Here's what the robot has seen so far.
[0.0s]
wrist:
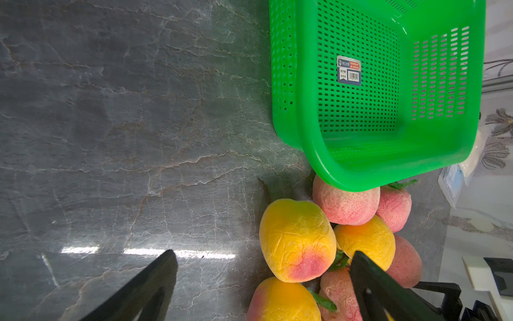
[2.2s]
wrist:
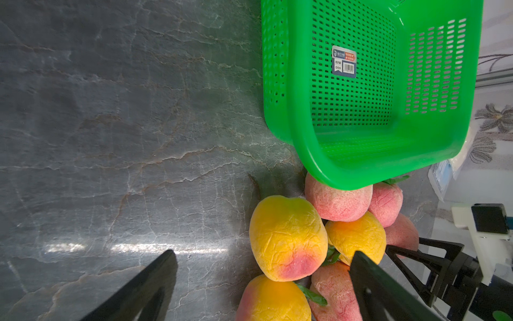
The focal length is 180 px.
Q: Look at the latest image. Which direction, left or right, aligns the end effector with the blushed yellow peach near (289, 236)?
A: right
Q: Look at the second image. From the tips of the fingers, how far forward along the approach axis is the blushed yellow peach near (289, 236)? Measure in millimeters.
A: 48 millimeters
